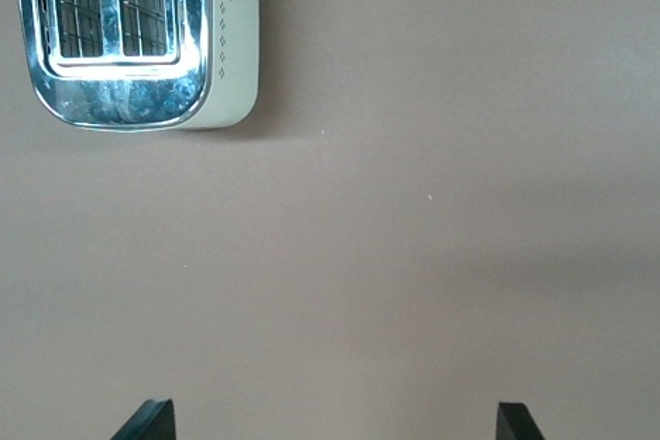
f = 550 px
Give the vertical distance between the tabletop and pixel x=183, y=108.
Pixel x=183, y=108 is 0.176 m above the tabletop.
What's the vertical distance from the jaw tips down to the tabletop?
The fingertips are 0.466 m off the tabletop.
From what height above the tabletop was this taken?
The lens's height over the tabletop is 0.616 m.
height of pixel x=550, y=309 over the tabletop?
Relative to the tabletop, the height of pixel x=550, y=309 is 0.000 m.
